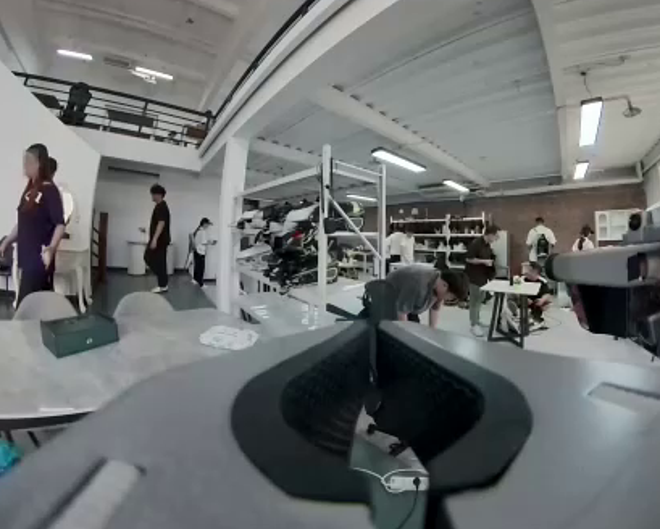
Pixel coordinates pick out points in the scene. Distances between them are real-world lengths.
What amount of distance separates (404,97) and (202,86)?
803.8 centimetres

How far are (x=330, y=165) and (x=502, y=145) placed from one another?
11.109 ft

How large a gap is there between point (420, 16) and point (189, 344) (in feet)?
6.453

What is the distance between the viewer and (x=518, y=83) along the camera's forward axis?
1.467m

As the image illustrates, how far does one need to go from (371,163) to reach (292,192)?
7.122 ft

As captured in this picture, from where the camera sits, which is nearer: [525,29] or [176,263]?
[525,29]

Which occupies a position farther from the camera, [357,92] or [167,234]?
[167,234]

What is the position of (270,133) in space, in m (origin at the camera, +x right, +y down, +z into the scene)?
(-0.993, -1.984, 3.406)

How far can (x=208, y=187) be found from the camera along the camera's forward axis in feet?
19.632

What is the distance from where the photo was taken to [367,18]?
94.4 cm

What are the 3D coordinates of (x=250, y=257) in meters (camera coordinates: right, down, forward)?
(-0.949, -0.067, 2.954)

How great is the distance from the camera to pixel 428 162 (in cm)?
387.3

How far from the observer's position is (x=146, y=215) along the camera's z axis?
17.125 ft

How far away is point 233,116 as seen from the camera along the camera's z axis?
289.7 cm

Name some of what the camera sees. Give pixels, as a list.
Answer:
- green pack (78,333)

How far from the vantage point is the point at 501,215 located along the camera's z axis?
193.49 inches

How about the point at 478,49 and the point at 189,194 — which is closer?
the point at 478,49

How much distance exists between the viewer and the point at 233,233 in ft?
10.179
